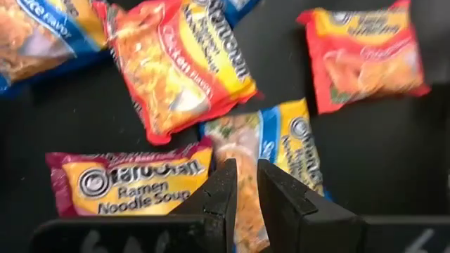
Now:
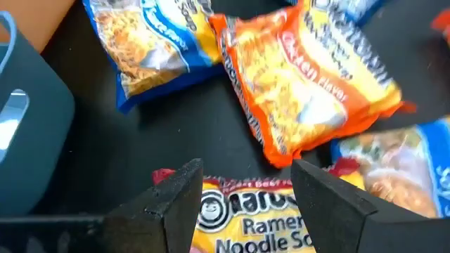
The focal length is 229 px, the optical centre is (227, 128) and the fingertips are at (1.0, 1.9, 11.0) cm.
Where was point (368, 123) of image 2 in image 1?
[227, 108]
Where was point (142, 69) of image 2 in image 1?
[21, 57]
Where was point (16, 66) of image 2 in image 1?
out of view
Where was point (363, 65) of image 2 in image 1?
[228, 60]
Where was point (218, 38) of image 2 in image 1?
[103, 25]
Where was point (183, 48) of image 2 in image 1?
[64, 35]
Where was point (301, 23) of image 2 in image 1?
[181, 17]
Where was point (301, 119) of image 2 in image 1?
[172, 108]
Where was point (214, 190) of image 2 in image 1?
[97, 167]
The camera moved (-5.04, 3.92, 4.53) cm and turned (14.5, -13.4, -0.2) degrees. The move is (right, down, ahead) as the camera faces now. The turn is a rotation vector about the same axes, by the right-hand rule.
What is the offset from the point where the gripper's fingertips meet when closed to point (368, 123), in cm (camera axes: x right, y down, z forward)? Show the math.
Match in image 1: (227, 108)
Lens distortion: small
Corrected for the turn = (227, 108) rotated by (-14.5, 13.4, 0.2) degrees = (282, 167)
Parallax in x = 282 - 368 = -86 px
Pixels from centre = 282 - 227 = 55 px
Depth = (focal length * move right - pixels from centre * move ahead) / parallax = (229 * (-5.04) - 55 * 4.53) / (-86) = (-1154.16 - 249.15) / (-86) = -1403.31 / (-86) = 16.3 cm
Right of the camera: about 10.2 cm
Down from the camera: about -0.4 cm
From the fingertips = (right, down, depth) - fingertips = (10.2, -0.4, 16.3) - (1.0, 1.9, 11.0) = (9.2, -2.3, 5.3) cm
Would the fingertips close on that exact spot? no
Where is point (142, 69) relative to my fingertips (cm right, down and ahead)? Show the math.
Match in image 1: (21, 57)
Lens distortion: small
Corrected for the turn = (21, 57) rotated by (-14.5, 13.4, 0.2) degrees = (108, 123)
Parallax in y = 123 - 69 = 54 px
Pixels from centre = 123 - 128 = -5 px
Depth = (focal length * move down - pixels from centre * move ahead) / parallax = (229 * 3.92 - (-5) * 4.53) / 54 = (897.68 - (-22.65)) / 54 = 920.33 / 54 = 17.0 cm
Right of the camera = (x - centre x) * depth / focal length = (142 - 227) * 17.0 / 229 = -6.3 cm
Down from the camera = (y - centre y) * depth / focal length = (69 - 128) * 17.0 / 229 = -4.4 cm
From the fingertips = (right, down, depth) - fingertips = (-6.3, -4.4, 17.0) - (1.0, 1.9, 11.0) = (-7.3, -6.3, 6.0) cm
Would the fingertips close on that exact spot? no
